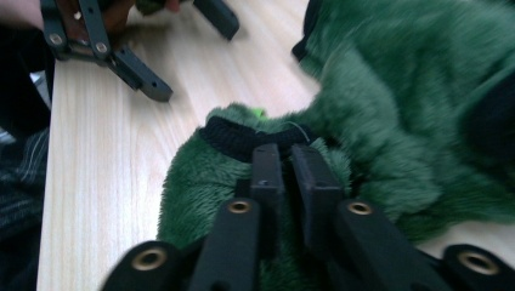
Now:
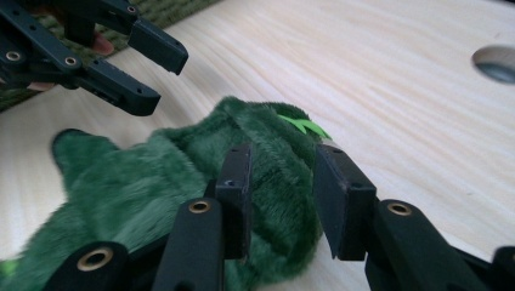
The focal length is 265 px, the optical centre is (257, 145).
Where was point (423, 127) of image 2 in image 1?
out of view
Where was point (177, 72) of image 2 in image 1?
moved
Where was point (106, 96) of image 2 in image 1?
moved
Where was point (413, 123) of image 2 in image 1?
out of view
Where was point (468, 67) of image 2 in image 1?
out of view
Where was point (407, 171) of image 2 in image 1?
out of view
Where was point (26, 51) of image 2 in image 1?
moved
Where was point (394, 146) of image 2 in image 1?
out of view
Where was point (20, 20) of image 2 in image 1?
moved
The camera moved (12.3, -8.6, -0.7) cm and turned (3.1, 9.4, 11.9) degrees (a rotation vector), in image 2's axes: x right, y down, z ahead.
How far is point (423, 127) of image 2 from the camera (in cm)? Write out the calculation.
Same point in image 1: out of view, so can't triangulate
Estimated depth ~ 19.4 cm
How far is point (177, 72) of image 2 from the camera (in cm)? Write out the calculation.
Same point in image 1: it moved, so can't triangulate
Estimated depth ~ 20.2 cm
